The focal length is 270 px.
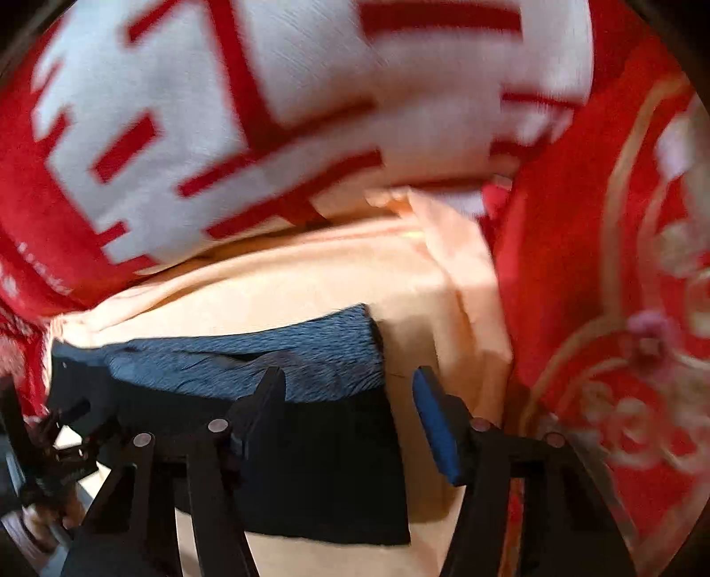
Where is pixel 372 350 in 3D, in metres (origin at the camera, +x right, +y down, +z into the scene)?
(0.015, 0.034, 0.176)

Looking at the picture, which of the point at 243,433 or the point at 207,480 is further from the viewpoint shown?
the point at 243,433

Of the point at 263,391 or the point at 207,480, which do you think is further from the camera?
the point at 263,391

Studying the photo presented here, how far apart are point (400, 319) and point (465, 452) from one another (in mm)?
118

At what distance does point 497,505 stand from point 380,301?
151mm

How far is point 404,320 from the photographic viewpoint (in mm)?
180

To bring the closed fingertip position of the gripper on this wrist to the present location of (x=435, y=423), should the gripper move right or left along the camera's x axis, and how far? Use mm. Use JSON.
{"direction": "right", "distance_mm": 29}

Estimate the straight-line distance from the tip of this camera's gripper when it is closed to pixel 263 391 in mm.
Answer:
49

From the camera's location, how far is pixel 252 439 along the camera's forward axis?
0.233ft

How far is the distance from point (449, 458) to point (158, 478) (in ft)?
0.281

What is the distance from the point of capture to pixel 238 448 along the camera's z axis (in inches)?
2.61

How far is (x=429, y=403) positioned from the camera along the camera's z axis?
96 mm

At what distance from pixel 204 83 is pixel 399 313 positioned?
0.176m

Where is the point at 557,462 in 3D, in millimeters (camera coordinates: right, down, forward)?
(62, 49, 52)

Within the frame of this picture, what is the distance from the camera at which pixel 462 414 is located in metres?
0.082

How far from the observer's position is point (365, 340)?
178mm

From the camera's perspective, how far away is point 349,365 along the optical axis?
0.177 m

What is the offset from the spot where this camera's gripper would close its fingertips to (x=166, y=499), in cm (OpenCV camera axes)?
(-5.2, 2.0, -8.2)

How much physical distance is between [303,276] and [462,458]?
0.530ft

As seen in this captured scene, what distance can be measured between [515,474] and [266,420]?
0.085 meters

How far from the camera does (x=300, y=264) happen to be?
19.8cm

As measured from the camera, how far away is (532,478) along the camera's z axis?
0.056m

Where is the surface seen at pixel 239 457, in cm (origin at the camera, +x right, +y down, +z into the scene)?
(-3.2, 4.6, 6.5)
